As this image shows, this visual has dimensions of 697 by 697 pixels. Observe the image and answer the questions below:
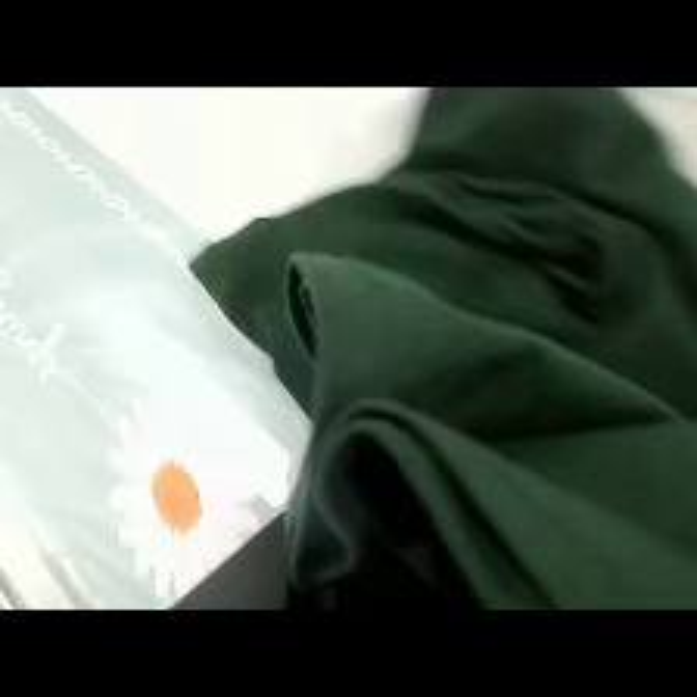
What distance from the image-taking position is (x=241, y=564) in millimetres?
150
